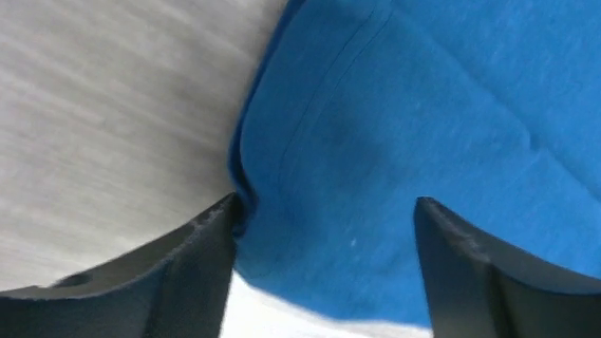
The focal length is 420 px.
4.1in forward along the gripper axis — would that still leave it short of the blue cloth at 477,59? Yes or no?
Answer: No
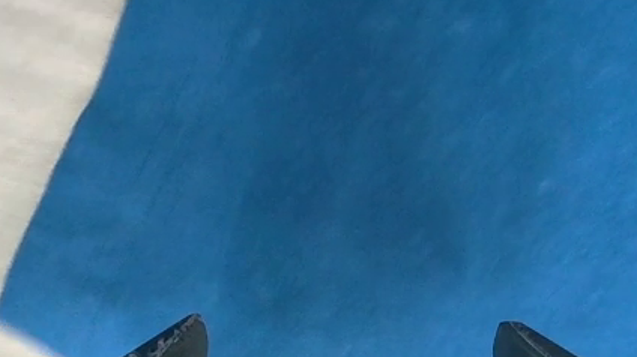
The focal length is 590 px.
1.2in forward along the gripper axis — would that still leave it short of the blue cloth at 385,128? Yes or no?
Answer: Yes
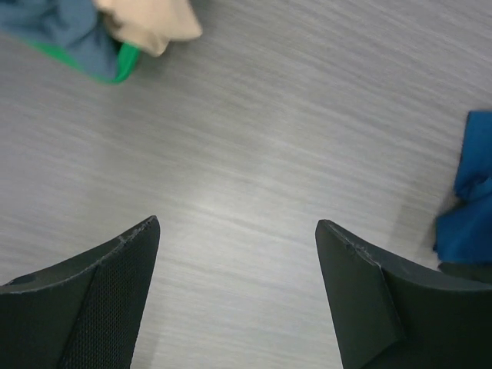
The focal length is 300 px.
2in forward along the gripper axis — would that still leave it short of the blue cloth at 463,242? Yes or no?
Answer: Yes
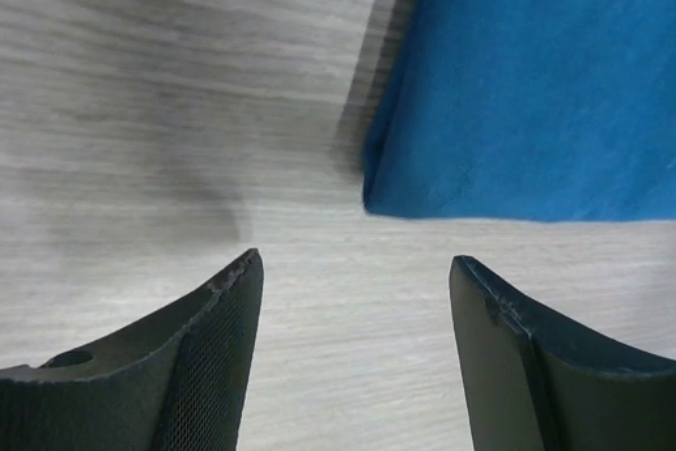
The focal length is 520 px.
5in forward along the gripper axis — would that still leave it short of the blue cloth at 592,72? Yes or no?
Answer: No
